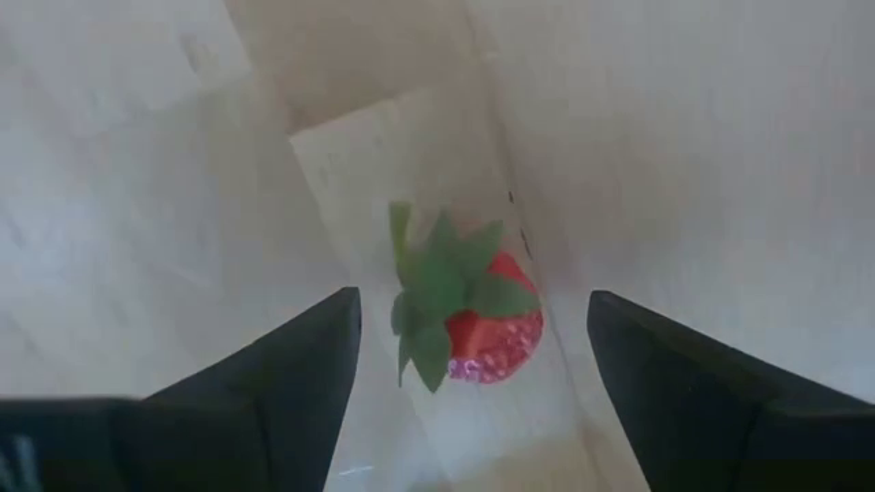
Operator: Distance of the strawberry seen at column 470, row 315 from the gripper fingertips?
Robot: 1.8 cm.
